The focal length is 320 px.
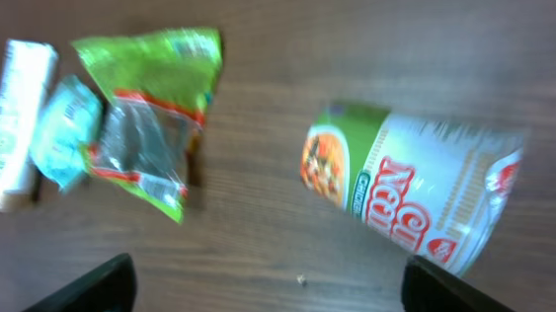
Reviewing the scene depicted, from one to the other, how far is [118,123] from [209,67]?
9.6cm

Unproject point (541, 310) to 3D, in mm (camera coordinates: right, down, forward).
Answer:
(175, 103, 218)

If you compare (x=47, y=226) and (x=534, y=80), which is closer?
(x=534, y=80)

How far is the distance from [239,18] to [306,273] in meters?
0.238

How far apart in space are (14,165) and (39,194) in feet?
0.179

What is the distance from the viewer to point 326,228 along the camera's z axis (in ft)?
0.891

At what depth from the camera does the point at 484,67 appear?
224mm

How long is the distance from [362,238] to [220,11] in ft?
0.793

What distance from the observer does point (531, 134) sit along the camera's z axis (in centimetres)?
21.5

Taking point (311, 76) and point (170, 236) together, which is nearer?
point (311, 76)

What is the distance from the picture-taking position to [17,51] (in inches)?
15.81

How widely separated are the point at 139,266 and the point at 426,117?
12.95 inches

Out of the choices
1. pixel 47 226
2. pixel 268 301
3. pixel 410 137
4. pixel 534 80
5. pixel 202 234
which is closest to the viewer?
pixel 410 137

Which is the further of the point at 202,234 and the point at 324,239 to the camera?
the point at 202,234

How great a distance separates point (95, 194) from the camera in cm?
38.0

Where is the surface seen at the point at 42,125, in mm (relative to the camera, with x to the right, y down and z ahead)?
(-265, -34, 350)

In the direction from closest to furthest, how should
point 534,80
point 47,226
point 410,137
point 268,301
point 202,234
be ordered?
point 410,137, point 534,80, point 268,301, point 202,234, point 47,226

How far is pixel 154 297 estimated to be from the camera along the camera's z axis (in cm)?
35.0

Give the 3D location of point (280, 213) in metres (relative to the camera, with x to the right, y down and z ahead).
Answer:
(0.002, 0.052, 0.287)

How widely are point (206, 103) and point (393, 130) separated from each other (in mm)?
187

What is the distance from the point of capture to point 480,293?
0.230 feet

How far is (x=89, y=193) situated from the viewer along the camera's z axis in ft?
1.260

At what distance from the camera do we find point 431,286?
0.080m
